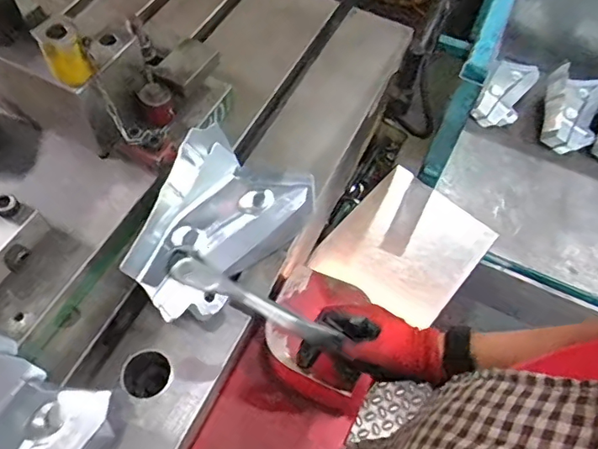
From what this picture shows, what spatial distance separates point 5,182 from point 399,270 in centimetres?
60.8

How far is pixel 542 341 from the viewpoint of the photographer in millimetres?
454

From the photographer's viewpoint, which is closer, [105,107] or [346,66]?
[105,107]

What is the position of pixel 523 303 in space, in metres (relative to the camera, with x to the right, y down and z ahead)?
(0.492, 0.172, 1.129)

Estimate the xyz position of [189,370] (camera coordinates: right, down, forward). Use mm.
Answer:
(-119, 159, 568)

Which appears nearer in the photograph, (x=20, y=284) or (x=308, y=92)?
(x=20, y=284)

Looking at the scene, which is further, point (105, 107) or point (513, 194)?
point (513, 194)

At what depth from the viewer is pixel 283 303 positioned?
0.59m

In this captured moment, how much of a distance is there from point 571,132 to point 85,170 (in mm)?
1109

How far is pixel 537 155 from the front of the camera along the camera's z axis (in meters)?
1.27

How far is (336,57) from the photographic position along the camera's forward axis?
884 mm

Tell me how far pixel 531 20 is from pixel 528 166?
447 millimetres

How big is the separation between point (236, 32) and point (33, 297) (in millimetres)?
548

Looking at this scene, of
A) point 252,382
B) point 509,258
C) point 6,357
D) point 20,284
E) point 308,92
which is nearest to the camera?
point 6,357

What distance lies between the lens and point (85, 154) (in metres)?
0.65

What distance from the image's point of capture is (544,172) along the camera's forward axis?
1.24 metres

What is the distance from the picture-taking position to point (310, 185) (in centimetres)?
60.3

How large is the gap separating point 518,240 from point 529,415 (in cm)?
94.8

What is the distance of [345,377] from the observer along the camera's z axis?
527 millimetres

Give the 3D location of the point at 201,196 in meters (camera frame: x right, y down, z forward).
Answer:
(-0.113, -0.033, 0.602)

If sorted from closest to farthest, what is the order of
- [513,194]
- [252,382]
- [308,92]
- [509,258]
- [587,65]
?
[252,382], [308,92], [509,258], [513,194], [587,65]

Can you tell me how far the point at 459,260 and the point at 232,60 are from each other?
20.33 inches

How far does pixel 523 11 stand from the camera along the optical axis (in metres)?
1.38
